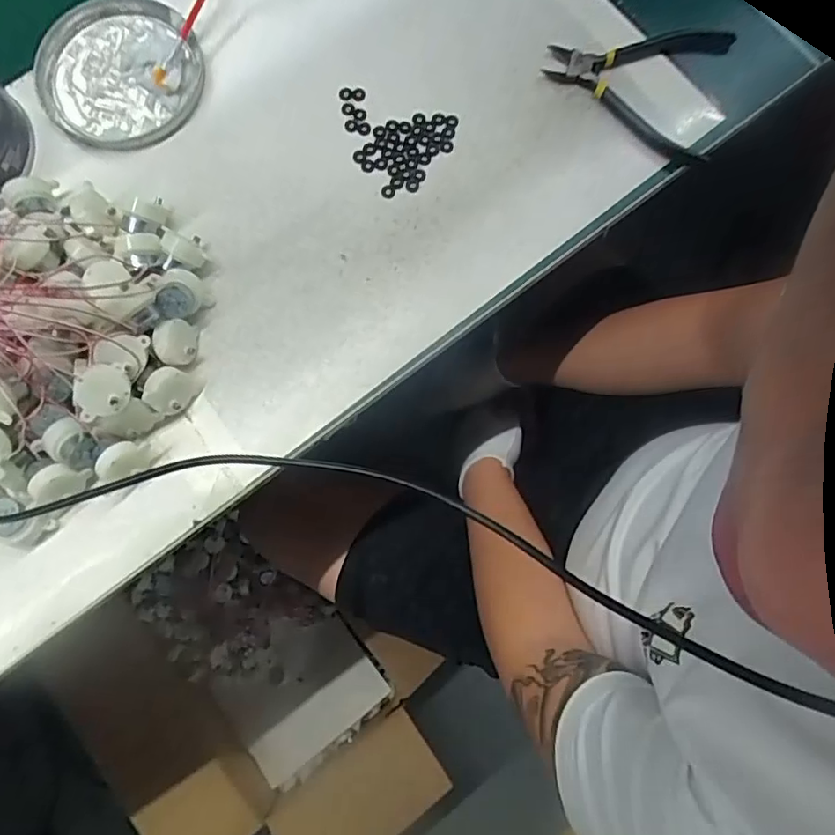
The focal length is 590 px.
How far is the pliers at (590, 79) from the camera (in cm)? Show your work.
Opposite edges: (547, 46), (732, 46)
Actual size across the line of sight: about 15.4 cm
Size in pixels = 732 - 547 = 185 px
Distance from the camera = focal length * actual size / size in pixels = 590 * 15.4 / 185 = 49.1 cm
